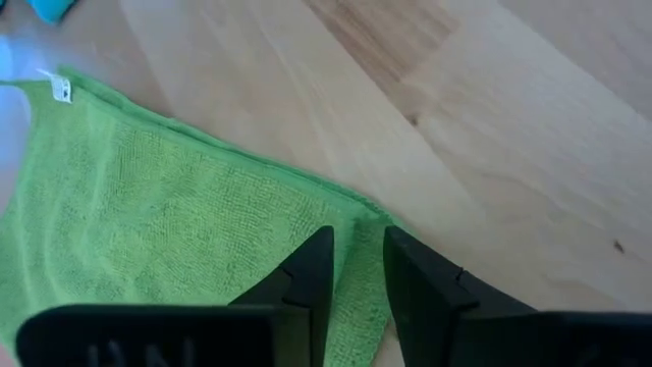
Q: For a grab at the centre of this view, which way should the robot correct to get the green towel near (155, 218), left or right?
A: left
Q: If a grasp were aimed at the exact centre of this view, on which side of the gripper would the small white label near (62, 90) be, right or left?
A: left
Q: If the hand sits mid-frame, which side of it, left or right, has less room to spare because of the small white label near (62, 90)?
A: left
